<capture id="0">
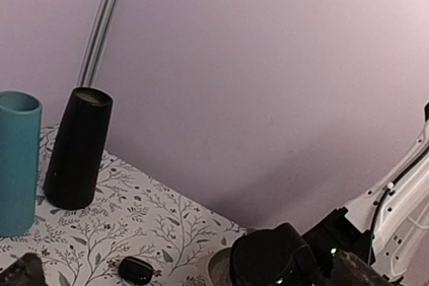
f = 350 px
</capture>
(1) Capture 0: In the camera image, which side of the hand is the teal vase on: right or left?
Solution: Left.
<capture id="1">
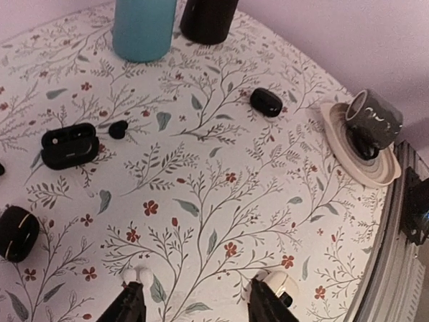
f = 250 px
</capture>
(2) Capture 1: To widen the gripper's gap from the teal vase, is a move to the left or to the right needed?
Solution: Right.
